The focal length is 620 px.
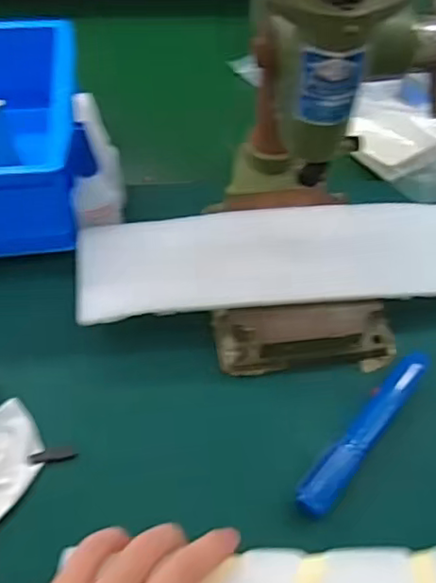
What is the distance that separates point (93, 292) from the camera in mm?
444

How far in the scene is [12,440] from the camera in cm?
41.9

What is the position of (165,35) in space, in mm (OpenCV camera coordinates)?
(-65, -327, 809)

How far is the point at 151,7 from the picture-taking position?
797mm

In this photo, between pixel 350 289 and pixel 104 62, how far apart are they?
52.2cm

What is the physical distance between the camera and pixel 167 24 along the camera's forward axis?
80.4 centimetres

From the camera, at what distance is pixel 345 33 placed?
28.8 centimetres

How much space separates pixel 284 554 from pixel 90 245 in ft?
0.84

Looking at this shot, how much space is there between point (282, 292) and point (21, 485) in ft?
0.73

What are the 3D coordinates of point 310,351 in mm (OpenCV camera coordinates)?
(68, 44, 439)

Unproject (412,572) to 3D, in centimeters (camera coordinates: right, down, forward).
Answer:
(10.8, 15.5, 32.9)

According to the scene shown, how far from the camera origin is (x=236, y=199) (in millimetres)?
509

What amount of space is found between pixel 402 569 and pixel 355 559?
0.085 ft

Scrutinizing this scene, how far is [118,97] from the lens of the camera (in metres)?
0.83

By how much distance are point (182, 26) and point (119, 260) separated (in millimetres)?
469

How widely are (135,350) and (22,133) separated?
0.672ft

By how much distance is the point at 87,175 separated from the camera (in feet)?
1.50

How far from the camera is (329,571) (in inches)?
13.10
